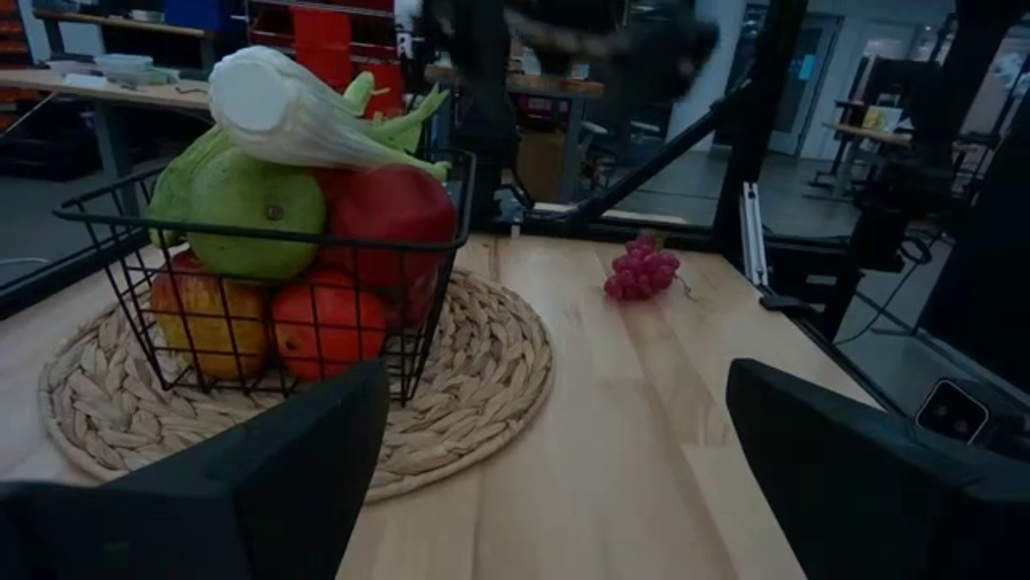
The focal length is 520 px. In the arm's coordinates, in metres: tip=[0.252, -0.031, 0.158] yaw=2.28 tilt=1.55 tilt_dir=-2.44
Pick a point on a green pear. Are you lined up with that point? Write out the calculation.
Green pear: at (250, 210)
Going straight down, the gripper lands: below the picture
Gap right in the picture ≈ -0.154 m
Gap up in the picture ≈ 0.181 m
Picture right, in the arm's axes = (cos(yaw), sin(yaw)) = (cos(2.28), sin(2.28)) = (-0.651, 0.759)
Picture up, in the arm's axes = (-sin(yaw), cos(yaw)) = (-0.759, -0.651)
Move = gap right · picture right + gap up · picture up = -0.154 · (-0.651, 0.759) + 0.181 · (-0.759, -0.651) = (-0.037, -0.235) m
Target = tip + move = (0.252, -0.031) + (-0.037, -0.235) = (0.215, -0.266) m
Distance to move = √((-0.037)² + (-0.235)²) = 0.238 m
Lined up (within 0.02 m)? 0.238 ≥ 0.02, so no
